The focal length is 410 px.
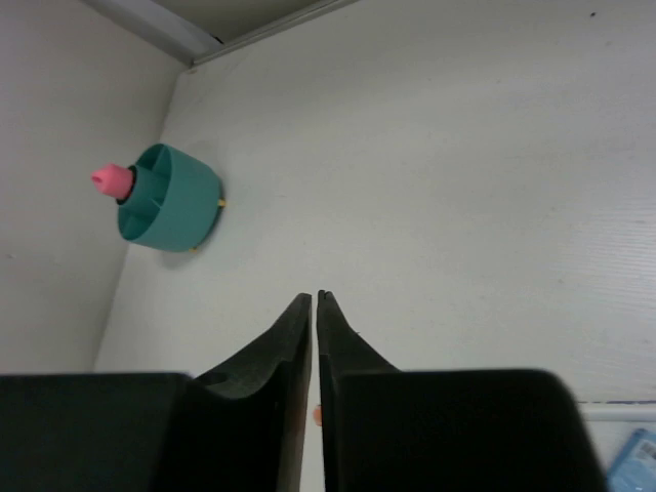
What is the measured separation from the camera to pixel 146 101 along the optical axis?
79.9 centimetres

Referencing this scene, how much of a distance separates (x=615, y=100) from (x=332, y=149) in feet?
0.930

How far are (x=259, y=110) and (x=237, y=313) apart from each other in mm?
304

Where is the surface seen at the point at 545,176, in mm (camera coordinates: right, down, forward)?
(177, -59, 330)

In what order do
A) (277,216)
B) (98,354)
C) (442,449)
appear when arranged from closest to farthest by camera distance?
(442,449)
(277,216)
(98,354)

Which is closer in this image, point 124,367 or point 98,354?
point 124,367

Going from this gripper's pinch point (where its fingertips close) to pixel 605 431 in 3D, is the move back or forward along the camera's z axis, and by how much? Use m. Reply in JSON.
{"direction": "forward", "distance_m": 0.118}

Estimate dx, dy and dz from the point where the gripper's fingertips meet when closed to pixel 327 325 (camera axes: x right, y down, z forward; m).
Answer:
(0.005, 0.001, -0.043)

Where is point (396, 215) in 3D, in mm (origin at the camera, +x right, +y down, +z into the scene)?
(67, -33, 412)

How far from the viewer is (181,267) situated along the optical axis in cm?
63.4

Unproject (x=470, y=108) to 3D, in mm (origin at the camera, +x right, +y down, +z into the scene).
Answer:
(136, -136, 389)

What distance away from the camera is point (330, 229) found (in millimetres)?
462

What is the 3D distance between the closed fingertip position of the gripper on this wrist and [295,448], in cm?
8.0

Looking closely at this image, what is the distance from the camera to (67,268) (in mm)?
712

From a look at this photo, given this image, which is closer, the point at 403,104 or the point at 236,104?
the point at 403,104

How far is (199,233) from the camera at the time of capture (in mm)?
575

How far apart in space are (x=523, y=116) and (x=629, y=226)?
129 mm

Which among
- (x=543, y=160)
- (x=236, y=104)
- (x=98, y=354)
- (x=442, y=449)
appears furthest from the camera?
(x=98, y=354)

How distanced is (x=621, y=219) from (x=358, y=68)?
0.341 meters

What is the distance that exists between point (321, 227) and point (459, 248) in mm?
169

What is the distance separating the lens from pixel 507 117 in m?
0.363

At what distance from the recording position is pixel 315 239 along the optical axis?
0.473m

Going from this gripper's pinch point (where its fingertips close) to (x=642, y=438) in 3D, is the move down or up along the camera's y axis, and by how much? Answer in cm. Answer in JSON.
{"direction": "down", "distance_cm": 9.9}

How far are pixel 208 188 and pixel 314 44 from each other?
0.823ft

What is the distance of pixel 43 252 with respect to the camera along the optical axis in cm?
68.6

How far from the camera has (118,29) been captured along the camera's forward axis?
75.7 centimetres

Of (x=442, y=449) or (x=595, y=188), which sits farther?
(x=595, y=188)
